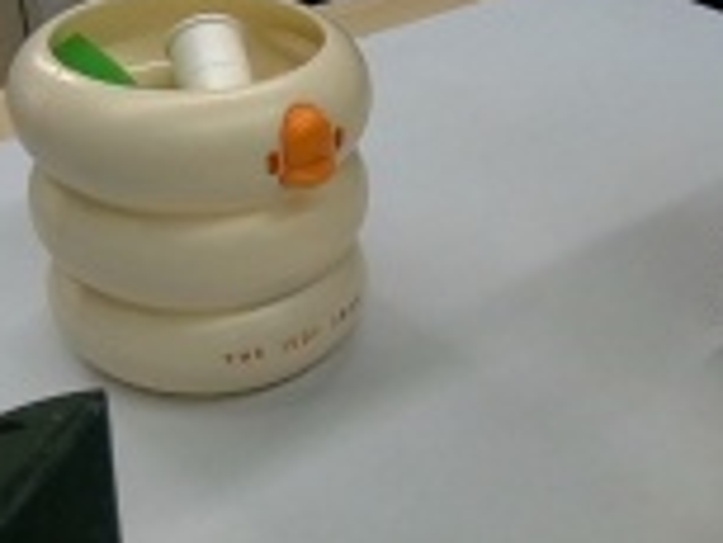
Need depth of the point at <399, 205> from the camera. Maybe 42.7 centimeters.
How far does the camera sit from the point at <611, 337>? 35.5 centimeters or so.
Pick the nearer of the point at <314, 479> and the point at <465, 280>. The point at <314, 479>, I think.
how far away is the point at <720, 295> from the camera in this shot I'd say 37.8 centimeters.
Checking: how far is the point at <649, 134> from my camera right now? Maybe 49.2 centimeters.
